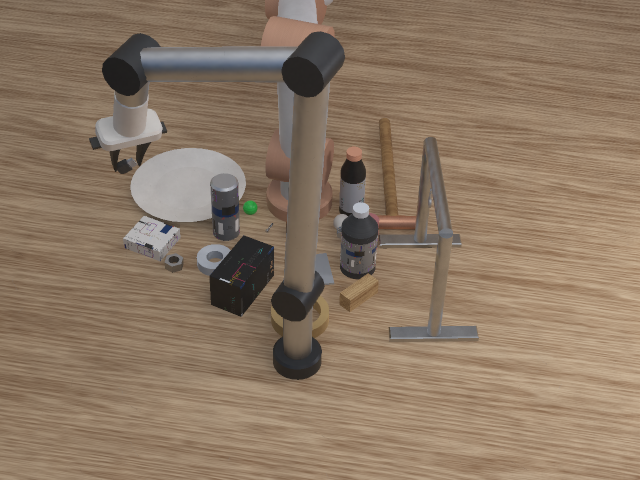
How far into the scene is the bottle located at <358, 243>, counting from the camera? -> 2.21 metres
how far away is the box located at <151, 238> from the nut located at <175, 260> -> 0.06 metres
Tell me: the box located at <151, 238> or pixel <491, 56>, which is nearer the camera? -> the box located at <151, 238>
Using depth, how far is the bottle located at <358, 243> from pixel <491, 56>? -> 0.83 metres
